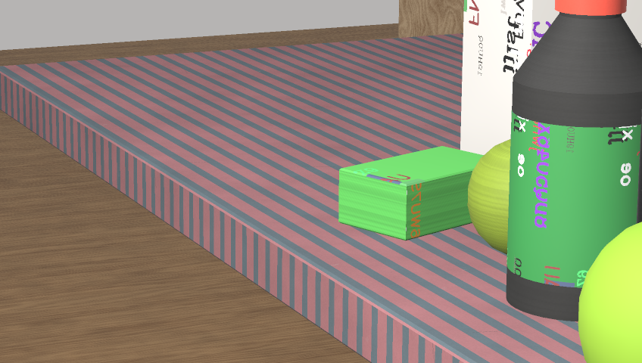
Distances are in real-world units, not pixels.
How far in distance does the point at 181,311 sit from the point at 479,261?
7.203ft

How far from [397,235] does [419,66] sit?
45.7cm

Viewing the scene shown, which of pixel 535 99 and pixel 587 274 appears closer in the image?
pixel 587 274

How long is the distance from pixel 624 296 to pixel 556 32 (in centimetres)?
17.4

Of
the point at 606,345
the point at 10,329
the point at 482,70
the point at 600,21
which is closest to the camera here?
the point at 606,345

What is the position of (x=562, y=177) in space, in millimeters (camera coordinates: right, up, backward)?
(100, 2, -831)

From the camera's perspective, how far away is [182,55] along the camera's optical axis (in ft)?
4.748

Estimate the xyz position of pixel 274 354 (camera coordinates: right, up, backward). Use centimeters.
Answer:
(-6.8, -25.1, -290.5)

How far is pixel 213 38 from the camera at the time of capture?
5.523 meters

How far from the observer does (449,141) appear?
117.8 centimetres

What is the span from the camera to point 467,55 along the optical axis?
3.490ft

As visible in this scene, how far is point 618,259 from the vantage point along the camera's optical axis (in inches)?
27.80

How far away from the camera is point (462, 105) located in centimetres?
107.4

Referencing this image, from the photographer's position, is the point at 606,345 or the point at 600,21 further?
the point at 600,21

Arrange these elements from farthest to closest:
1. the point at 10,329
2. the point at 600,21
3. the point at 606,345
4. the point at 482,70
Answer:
the point at 10,329, the point at 482,70, the point at 600,21, the point at 606,345

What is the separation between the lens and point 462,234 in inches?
38.53

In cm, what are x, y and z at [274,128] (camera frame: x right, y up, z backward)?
(-2.8, 3.2, -120.9)

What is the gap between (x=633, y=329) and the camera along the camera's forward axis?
692 millimetres

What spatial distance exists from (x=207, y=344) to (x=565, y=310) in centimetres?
212.7

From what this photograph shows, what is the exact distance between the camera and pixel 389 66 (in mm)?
1413

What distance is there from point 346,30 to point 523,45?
4.666 metres

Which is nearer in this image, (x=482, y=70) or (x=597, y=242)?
(x=597, y=242)

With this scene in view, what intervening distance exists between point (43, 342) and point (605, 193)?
7.195 ft
